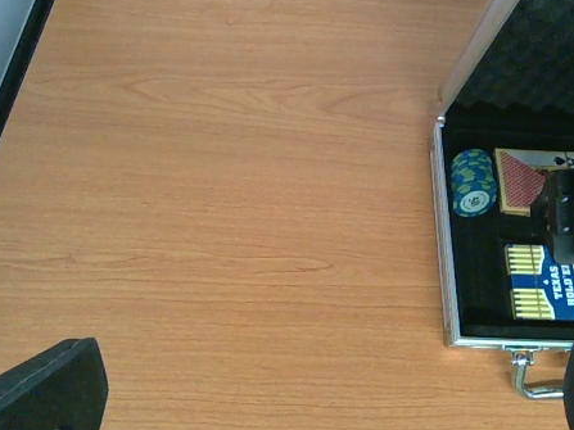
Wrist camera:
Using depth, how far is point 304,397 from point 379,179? Approx. 20.7 cm.
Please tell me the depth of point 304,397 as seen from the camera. Approx. 40.3 cm.
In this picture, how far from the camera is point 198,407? Approx. 40.2 cm.
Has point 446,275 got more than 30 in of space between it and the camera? No.
